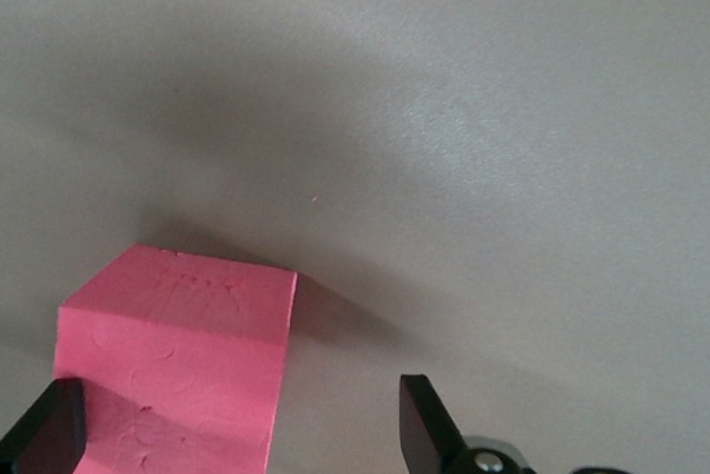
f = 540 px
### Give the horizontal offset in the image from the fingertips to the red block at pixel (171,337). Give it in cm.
It comes to 1.7 cm left.

